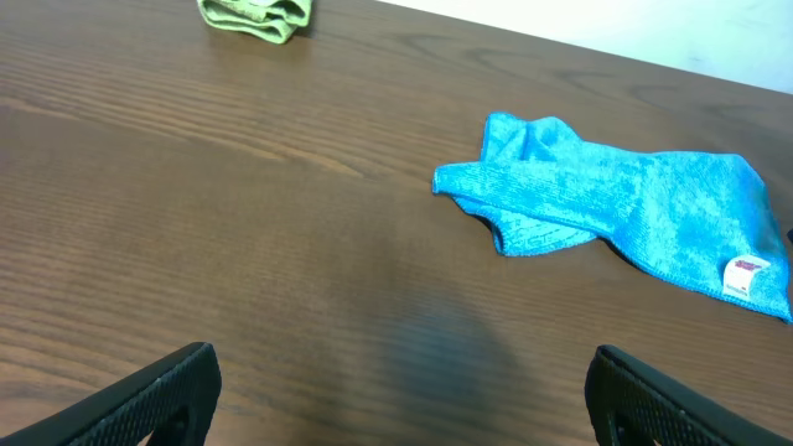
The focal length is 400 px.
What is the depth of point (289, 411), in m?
0.199
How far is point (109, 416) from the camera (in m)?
0.062
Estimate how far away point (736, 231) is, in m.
0.317
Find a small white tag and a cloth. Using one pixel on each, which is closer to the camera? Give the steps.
Small white tag: pixel (745, 265), depth: about 30.0 cm
Cloth: pixel (268, 19), depth: about 40.8 cm
Compare the depths: 30.0 < 40.8
Closer: small white tag
